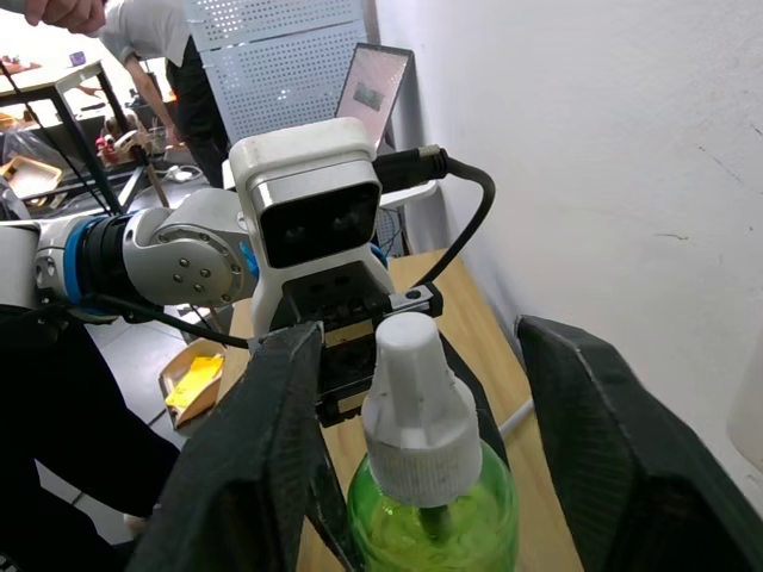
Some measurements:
How long is it, the small white cap at (x=420, y=411)?
A. 8 cm
B. 17 cm
C. 4 cm
Answer: C
Estimate how far from the lens the bottle at (x=433, y=495) is.
A. 6 cm
B. 10 cm
C. 4 cm
Answer: B
What depth would a depth sensor at the camera report for the small white cap at (x=420, y=411)?
A. 5 cm
B. 10 cm
Answer: B
